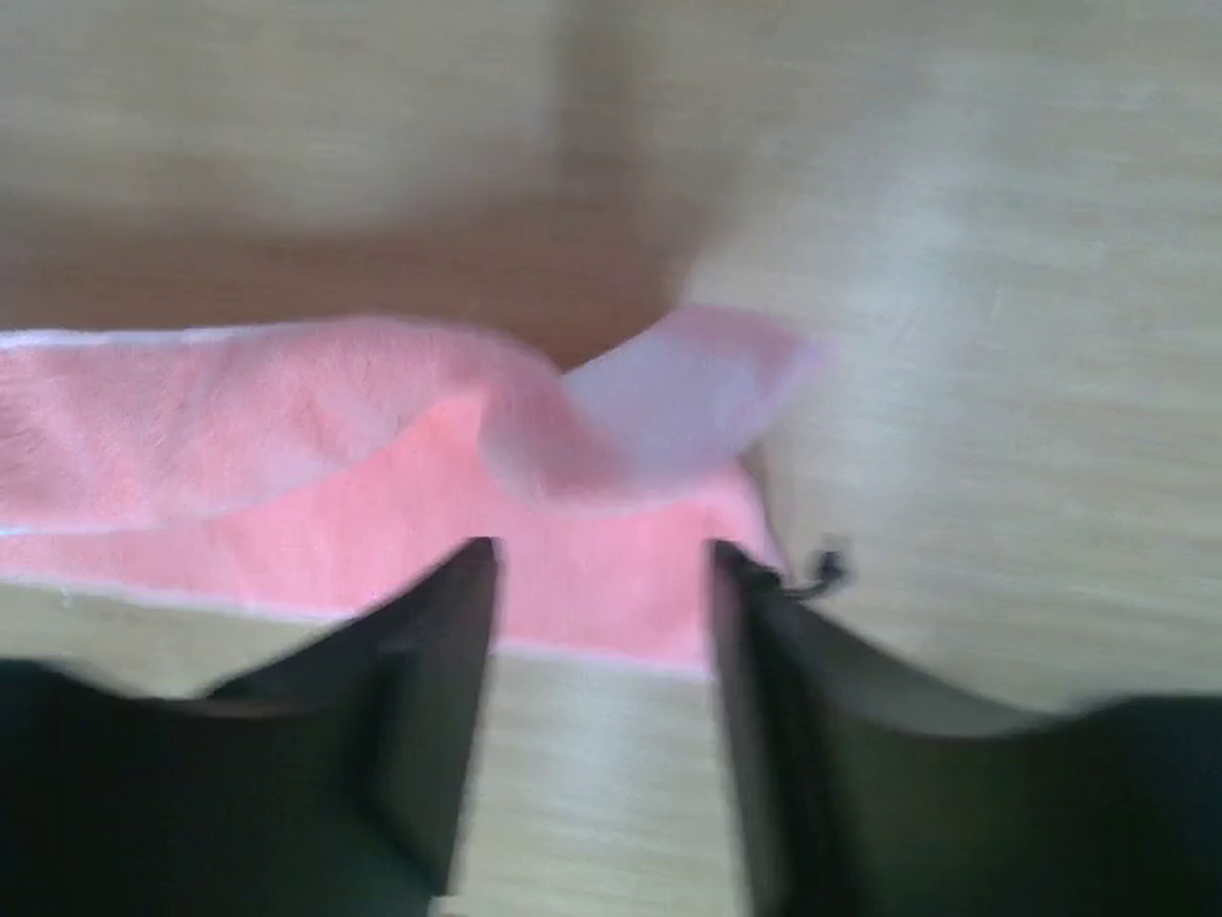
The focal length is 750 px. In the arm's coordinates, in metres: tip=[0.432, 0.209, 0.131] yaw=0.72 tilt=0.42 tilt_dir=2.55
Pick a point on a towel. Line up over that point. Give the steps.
Towel: pixel (270, 469)
Where the gripper would land: (643, 362)
Error right in the picture ≈ -0.131 m
Error up in the picture ≈ -0.040 m
Picture right, in the arm's axes = (cos(yaw), sin(yaw)) = (cos(0.72), sin(0.72)) = (0.752, 0.659)
Picture up, in the arm's axes = (-sin(yaw), cos(yaw)) = (-0.659, 0.752)
Move = error right × picture right + error up × picture up = -0.131 × (0.752, 0.659) + (-0.040) × (-0.659, 0.752) = (-0.072, -0.116) m
New position = tip + move = (0.432, 0.209) + (-0.072, -0.116) = (0.360, 0.093) m
Length of the move = √((-0.072)² + (-0.116)²) = 0.137 m
Lined up before the move (within 0.02 m)? 0.137 ≥ 0.02, so no
